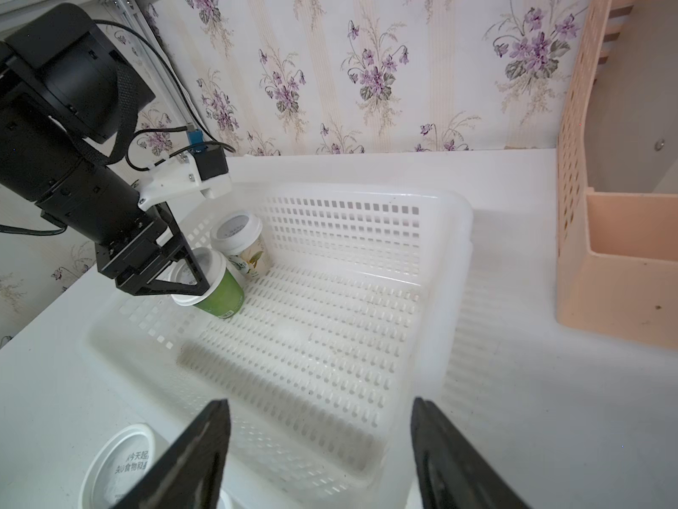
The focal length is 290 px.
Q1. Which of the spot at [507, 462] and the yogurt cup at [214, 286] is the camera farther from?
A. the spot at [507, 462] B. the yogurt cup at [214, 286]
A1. B

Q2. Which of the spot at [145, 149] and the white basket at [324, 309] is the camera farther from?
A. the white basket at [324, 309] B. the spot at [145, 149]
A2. B

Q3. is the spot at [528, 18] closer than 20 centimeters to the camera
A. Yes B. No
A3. B

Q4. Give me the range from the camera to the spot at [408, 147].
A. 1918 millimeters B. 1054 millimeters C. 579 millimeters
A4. C

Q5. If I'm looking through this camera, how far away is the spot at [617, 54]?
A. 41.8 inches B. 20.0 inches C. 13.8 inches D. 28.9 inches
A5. C

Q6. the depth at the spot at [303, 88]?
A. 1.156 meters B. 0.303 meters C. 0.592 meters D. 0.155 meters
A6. C

